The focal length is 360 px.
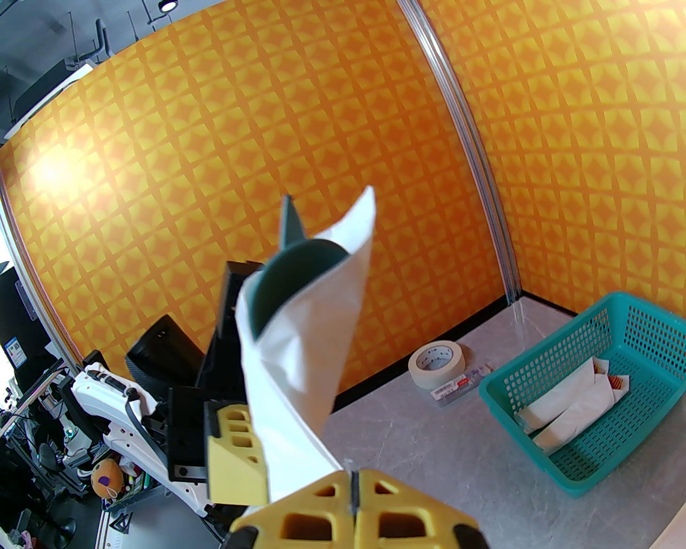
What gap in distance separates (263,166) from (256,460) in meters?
0.62

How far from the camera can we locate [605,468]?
0.28 metres

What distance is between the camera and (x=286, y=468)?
0.376 feet

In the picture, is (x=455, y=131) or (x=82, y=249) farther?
(x=455, y=131)

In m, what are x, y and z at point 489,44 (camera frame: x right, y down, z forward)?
(0.277, -0.495, 0.530)

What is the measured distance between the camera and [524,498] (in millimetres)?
400

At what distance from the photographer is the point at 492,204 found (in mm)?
786

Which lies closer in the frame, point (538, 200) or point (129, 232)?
point (129, 232)

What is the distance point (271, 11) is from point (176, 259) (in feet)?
1.84

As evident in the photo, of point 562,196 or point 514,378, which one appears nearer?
point 514,378

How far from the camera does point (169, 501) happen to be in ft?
2.15

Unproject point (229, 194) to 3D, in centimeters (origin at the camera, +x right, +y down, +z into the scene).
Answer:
(-23.1, -19.4, 64.9)

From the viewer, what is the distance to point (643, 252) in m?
0.45

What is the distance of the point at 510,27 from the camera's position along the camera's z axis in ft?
1.50

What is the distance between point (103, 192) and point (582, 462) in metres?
0.96

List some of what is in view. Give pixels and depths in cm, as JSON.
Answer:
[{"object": "napkin", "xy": [299, 375], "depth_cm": 11.5}, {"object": "spoon bowl", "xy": [289, 273], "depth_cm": 11.5}]

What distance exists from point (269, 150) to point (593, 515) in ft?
2.68

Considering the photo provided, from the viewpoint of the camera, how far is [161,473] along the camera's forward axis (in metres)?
0.41
